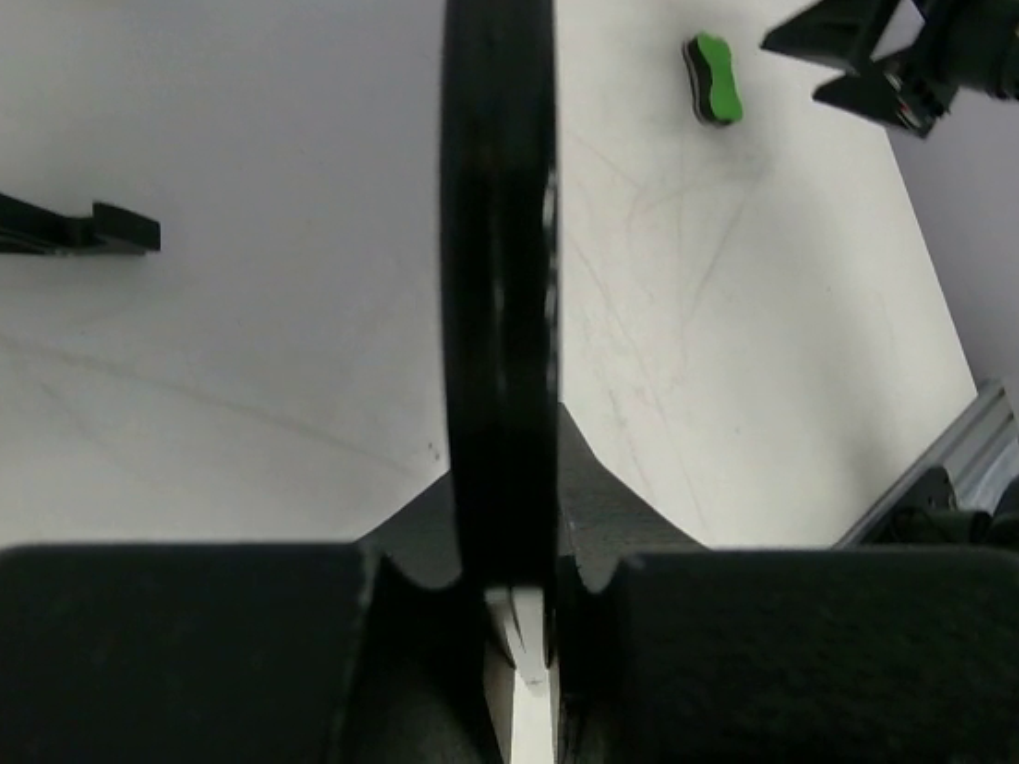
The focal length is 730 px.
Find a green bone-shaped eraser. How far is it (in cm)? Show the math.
Position in the image: (715, 78)
Edges: (702, 33), (722, 127)
Apparent size = √((722 − 702)² + (127 − 33)²) = 96 px
Physical size ≈ 7.5 cm
Distance from the camera = focal length × physical size ÷ apparent size = 730 × 7.5 ÷ 96 = 57.0 cm
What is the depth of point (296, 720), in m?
0.03
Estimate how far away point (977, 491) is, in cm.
74.1
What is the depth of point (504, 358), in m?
0.07
